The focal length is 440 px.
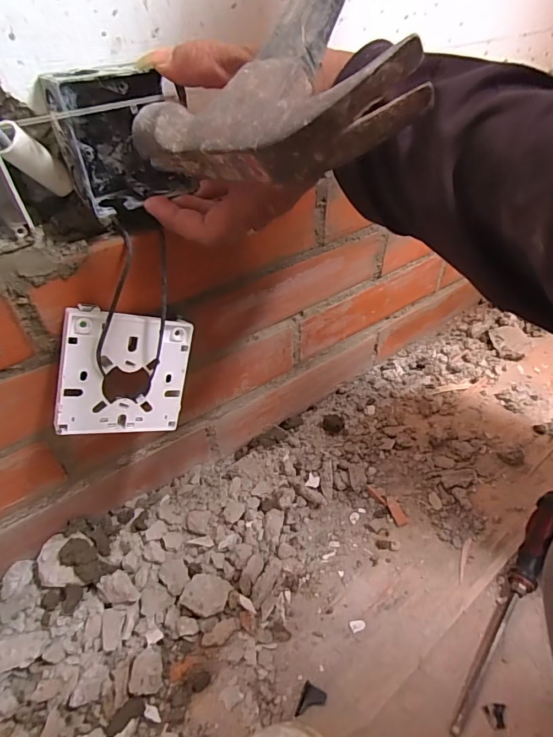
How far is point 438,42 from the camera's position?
1.343ft

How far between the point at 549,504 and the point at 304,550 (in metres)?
0.236

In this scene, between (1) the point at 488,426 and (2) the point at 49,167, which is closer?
(2) the point at 49,167

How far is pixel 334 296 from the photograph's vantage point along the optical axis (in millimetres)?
467

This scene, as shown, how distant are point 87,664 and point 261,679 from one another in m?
0.135

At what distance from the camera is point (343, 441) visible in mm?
500

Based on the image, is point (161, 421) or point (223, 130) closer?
point (223, 130)

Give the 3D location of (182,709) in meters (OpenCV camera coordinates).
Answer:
(-0.070, 0.254, 0.326)

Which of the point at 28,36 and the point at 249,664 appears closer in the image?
the point at 28,36

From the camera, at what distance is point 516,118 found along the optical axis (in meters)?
0.193

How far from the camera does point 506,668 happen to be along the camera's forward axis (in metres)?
0.345

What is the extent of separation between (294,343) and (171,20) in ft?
0.933

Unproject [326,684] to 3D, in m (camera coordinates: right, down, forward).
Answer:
(0.039, 0.243, 0.337)

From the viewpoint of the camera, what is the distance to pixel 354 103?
0.152 metres

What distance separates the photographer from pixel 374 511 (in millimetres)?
441

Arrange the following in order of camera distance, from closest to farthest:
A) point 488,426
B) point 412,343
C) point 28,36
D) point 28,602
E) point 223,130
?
point 223,130 → point 28,36 → point 28,602 → point 488,426 → point 412,343

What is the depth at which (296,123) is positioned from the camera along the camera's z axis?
0.158 m

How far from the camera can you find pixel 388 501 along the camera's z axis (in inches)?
17.59

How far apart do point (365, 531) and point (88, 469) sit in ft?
0.874

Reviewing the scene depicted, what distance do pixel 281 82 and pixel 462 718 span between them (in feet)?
1.370

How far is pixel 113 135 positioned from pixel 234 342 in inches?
7.55

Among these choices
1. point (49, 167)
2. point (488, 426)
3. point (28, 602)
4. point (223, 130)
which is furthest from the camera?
point (488, 426)

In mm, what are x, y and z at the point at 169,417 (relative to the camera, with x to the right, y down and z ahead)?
(-84, 39, 346)
